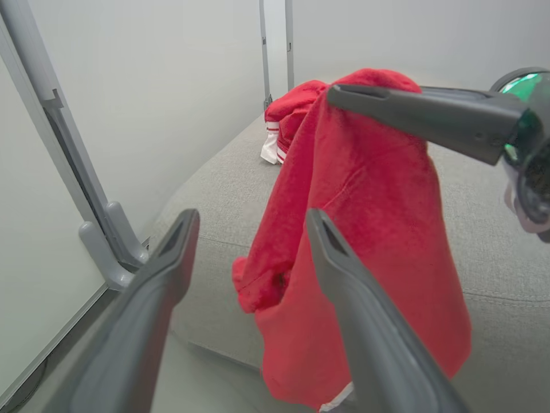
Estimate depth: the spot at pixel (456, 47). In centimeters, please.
110 cm
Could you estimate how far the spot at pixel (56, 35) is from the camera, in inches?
18 in
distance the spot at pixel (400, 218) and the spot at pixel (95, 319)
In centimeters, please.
75 cm
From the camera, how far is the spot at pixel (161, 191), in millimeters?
809 mm
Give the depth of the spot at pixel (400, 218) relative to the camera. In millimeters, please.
155 mm
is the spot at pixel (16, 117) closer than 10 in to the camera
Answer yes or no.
no
